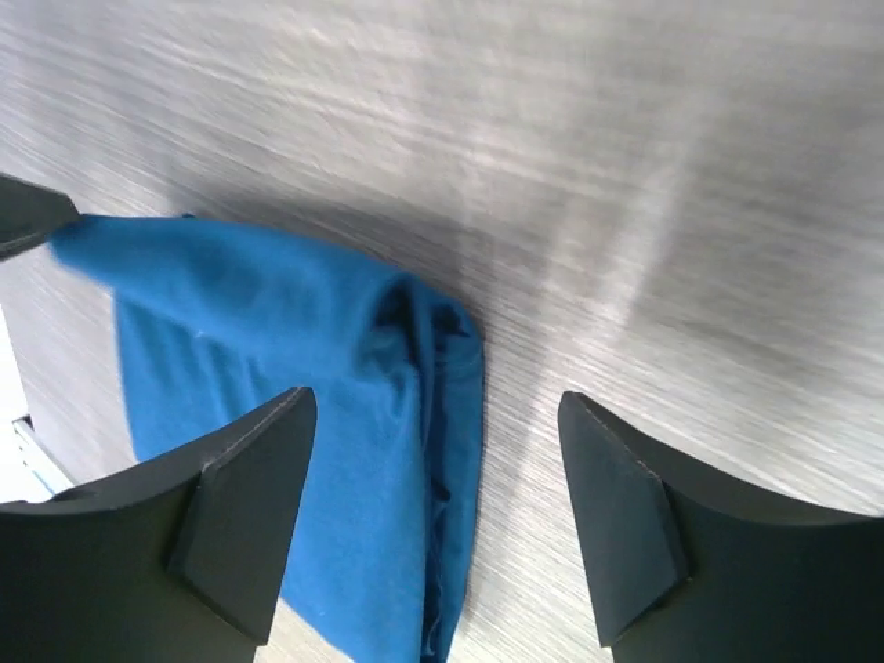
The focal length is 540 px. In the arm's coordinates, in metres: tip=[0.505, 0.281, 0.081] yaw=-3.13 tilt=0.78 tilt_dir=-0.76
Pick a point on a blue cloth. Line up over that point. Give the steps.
Blue cloth: pixel (238, 314)
Spot straight below the gripper: (533, 333)
Error right in the picture ≈ -0.098 m
Error up in the picture ≈ 0.002 m
Picture right, in the arm's axes = (cos(yaw), sin(yaw)) = (cos(-3.13), sin(-3.13)) = (-1.000, -0.012)
Picture up, in the arm's axes = (-sin(yaw), cos(yaw)) = (0.012, -1.000)
Move = error right * picture right + error up * picture up = -0.098 * (-1.000, -0.012) + 0.002 * (0.012, -1.000) = (0.098, -0.001) m
Target = tip + move = (0.505, 0.281) + (0.098, -0.001) = (0.603, 0.280) m
Distance to move = sqrt(0.098^2 + (-0.001)^2) = 0.098 m
Lined up already (within 0.02 m)? 0.098 >= 0.02, so no
